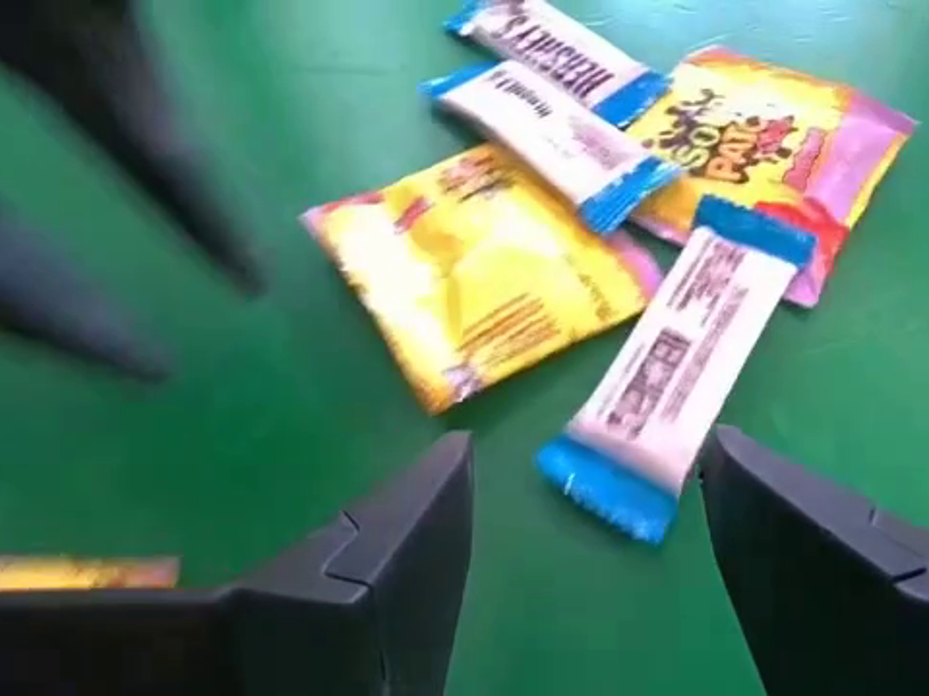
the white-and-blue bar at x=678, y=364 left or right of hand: right
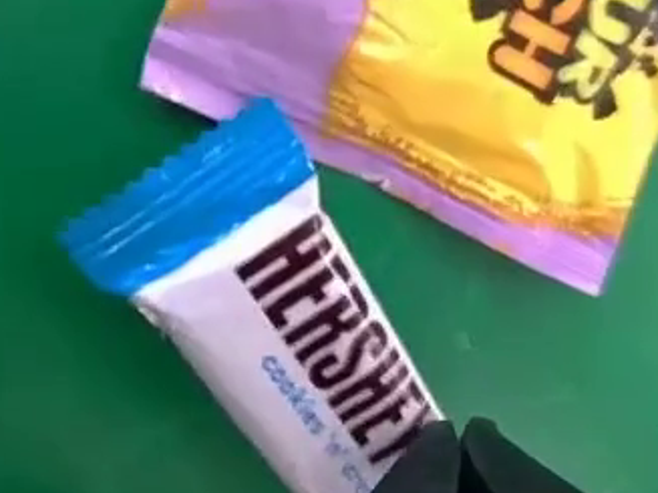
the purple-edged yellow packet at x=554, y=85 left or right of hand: right
